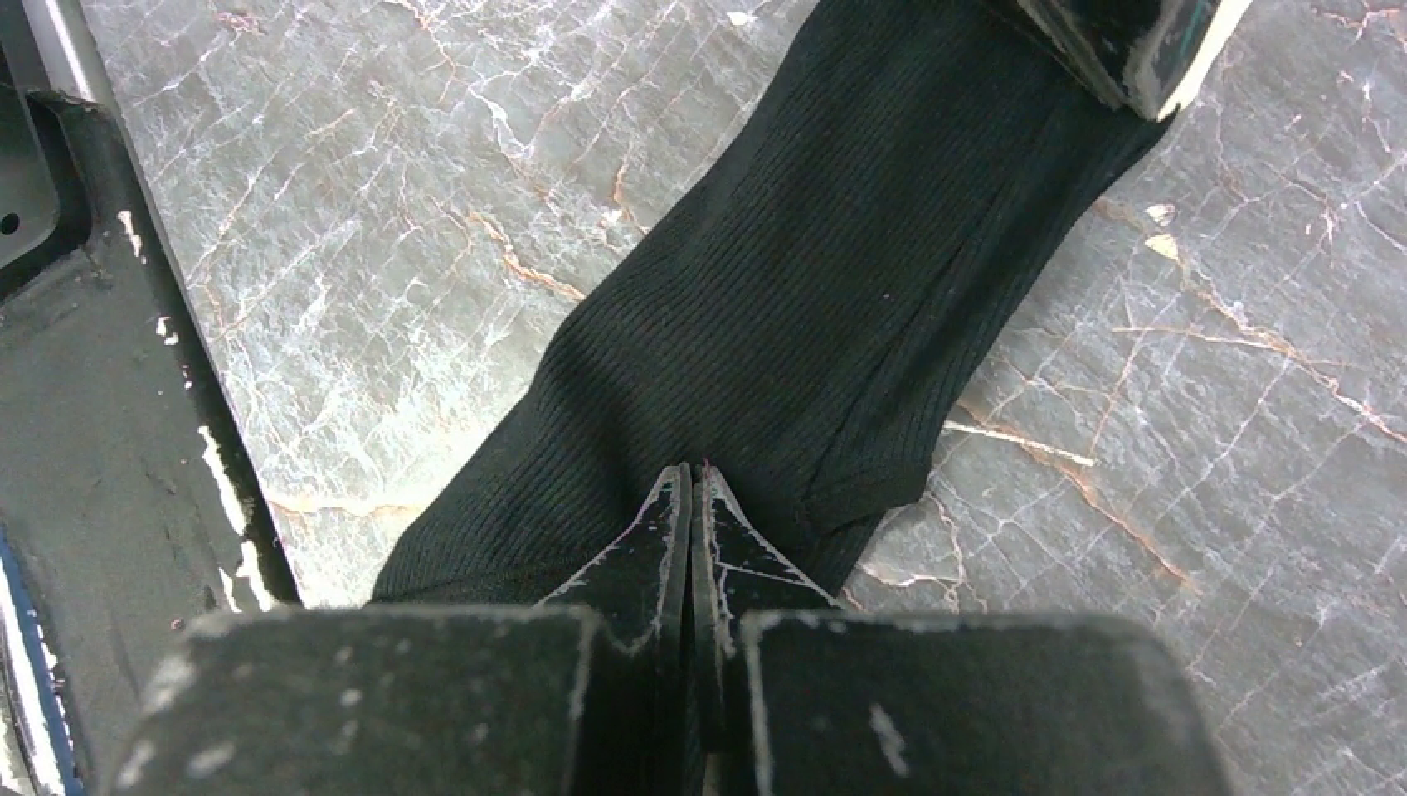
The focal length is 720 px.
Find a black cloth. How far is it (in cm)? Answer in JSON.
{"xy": [769, 352], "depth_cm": 15.2}
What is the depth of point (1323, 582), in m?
0.135
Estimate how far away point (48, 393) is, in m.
0.188
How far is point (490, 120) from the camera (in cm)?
18.2
